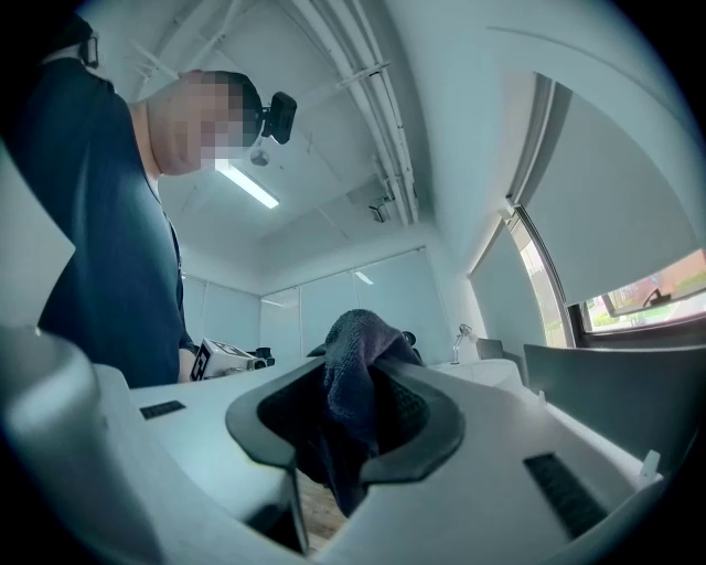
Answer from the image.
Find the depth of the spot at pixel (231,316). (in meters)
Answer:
About 2.753 m from the camera.
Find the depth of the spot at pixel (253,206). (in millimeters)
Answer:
Depth: 2841 mm.
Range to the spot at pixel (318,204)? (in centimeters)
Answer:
It's 309.5 cm away.
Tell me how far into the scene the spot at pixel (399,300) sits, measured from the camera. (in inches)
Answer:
Its depth is about 91.3 in.
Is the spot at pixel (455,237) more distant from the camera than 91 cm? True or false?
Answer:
true
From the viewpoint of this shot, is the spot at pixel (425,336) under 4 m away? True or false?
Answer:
true
